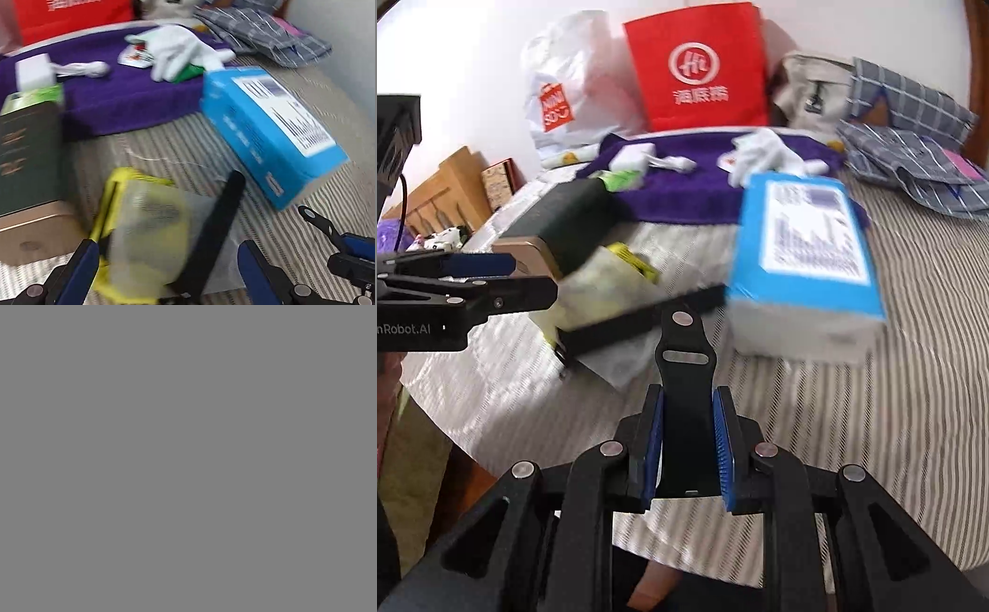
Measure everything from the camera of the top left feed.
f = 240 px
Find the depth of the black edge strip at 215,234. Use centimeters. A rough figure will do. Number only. 18
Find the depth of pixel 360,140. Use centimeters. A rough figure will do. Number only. 34
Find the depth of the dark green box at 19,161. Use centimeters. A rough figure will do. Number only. 14
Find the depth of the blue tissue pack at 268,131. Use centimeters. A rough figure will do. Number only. 20
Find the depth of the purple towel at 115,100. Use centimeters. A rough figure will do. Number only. 23
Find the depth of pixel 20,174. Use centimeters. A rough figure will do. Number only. 13
